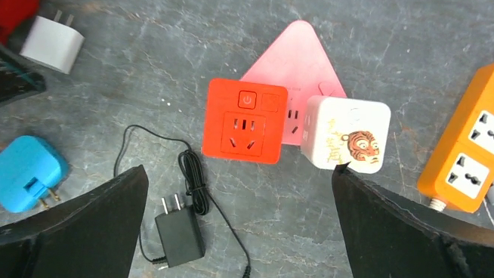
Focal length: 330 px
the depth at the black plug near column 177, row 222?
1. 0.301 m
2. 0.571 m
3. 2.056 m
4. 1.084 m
1
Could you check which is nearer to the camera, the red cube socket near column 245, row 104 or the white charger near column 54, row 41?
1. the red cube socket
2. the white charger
1
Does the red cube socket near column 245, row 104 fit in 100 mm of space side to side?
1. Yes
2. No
1
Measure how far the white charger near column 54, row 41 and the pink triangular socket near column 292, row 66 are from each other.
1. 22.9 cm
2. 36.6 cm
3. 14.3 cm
1
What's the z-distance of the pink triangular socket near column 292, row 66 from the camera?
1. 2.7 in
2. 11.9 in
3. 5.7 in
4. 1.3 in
2
